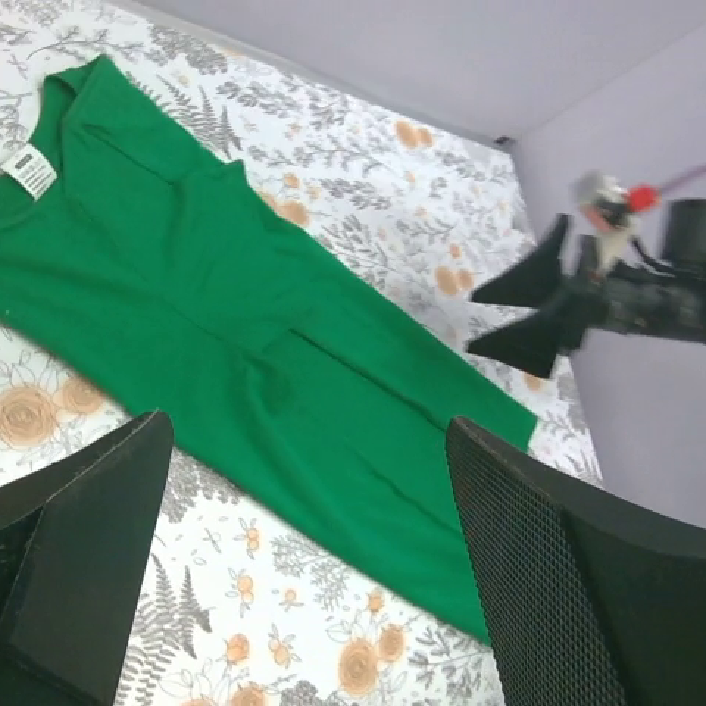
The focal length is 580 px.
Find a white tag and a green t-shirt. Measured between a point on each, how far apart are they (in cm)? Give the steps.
White tag: at (28, 165), depth ≈ 41.4 cm
Green t-shirt: at (149, 271), depth ≈ 44.5 cm
Offset across the image ≈ 10.8 cm
Depth offset = 44.5 - 41.4 = 3.1 cm
Distance = √(offset across the image² + depth offset²) = √(10.8² + 3.1²) = 11.2 cm
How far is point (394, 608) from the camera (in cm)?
50.8
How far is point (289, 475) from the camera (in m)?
0.477
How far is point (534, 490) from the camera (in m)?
0.092
